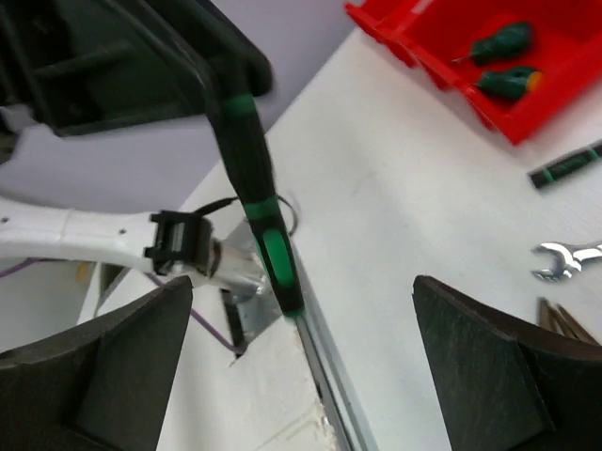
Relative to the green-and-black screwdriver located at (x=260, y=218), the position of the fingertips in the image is lower.
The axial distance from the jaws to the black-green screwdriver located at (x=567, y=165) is 15.9cm.
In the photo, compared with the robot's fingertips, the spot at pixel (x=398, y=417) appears lower.
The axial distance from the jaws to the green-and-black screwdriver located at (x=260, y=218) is 0.7cm.
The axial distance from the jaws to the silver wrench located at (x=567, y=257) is 9.5cm.
